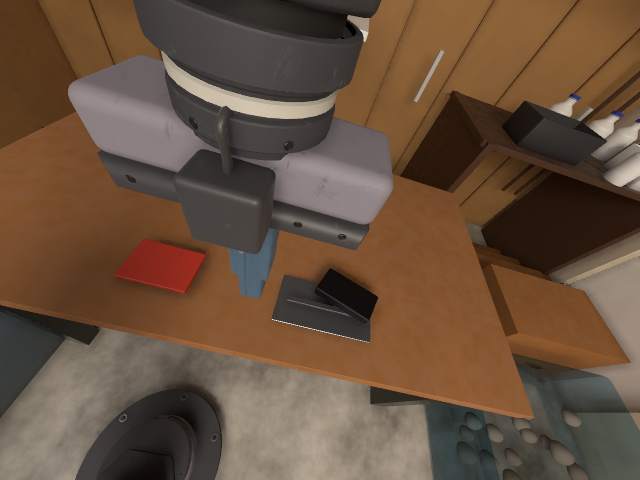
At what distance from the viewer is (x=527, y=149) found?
3.742 ft

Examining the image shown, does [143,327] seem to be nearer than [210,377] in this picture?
Yes

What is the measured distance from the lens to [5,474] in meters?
0.802

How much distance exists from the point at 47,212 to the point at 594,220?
8.743 ft

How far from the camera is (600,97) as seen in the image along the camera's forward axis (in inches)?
58.16

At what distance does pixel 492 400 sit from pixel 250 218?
0.794 meters

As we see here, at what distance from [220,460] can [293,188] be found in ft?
4.383

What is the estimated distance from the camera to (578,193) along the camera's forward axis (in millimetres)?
1621

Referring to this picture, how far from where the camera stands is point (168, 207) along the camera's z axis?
0.681m

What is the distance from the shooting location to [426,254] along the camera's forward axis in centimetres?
83.3

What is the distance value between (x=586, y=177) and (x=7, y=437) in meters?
2.731

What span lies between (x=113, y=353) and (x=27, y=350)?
0.888ft

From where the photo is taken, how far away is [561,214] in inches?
66.59

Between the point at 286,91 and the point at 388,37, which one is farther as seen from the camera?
the point at 388,37

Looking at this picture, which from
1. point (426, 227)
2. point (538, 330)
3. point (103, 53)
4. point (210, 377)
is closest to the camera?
point (426, 227)

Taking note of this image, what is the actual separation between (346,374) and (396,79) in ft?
5.970

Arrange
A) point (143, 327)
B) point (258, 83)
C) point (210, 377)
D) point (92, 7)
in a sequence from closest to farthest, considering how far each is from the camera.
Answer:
1. point (258, 83)
2. point (143, 327)
3. point (210, 377)
4. point (92, 7)

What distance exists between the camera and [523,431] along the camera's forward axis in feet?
3.873

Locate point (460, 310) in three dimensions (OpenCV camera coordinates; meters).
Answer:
(0.446, 0.224, 0.720)

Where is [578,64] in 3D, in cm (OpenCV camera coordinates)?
(156.7, -106.4, 137.5)

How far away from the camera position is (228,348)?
0.502m

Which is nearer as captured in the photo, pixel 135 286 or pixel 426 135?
pixel 135 286

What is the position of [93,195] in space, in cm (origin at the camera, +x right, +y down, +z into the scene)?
(-64.3, -12.6, 64.4)
